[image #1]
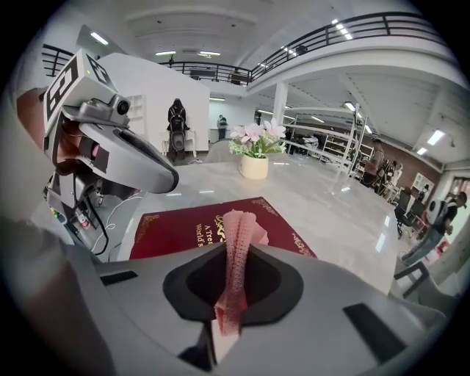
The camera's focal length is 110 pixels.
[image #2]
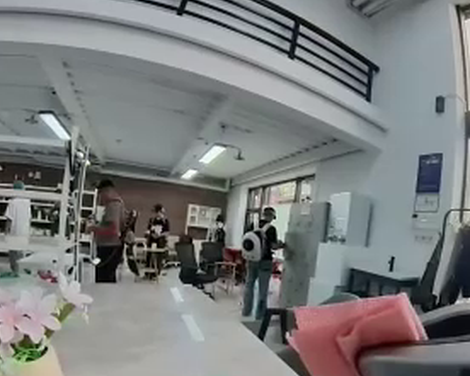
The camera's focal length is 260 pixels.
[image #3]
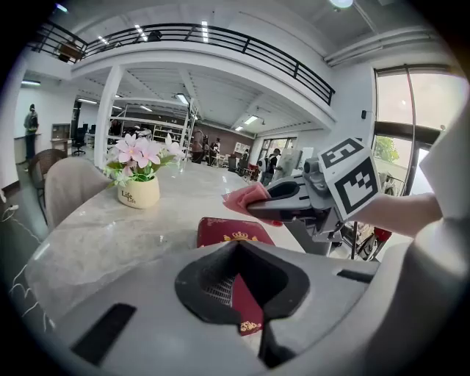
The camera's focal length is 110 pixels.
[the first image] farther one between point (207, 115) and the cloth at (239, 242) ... Point (207, 115).
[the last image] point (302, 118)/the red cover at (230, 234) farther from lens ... Point (302, 118).
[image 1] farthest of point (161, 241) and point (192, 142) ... Point (192, 142).
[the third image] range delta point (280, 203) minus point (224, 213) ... -220 millimeters.
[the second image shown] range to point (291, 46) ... 3015 millimeters.
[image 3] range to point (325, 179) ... 99 millimeters.
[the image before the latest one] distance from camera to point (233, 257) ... 4677 millimeters.
